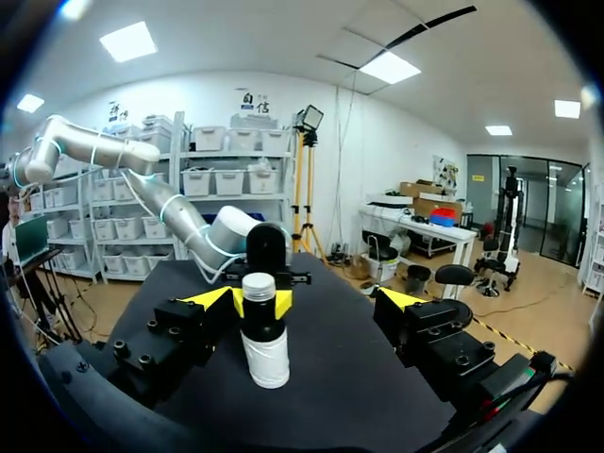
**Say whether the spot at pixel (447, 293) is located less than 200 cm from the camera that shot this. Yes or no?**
yes

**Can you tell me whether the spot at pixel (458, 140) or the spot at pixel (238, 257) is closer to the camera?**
spot at pixel (238, 257)

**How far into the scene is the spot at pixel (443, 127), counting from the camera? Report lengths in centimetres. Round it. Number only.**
324

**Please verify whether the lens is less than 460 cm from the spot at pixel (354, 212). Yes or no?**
yes

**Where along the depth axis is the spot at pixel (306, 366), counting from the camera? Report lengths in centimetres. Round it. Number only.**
29

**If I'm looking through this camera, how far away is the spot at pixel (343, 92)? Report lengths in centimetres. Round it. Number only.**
244

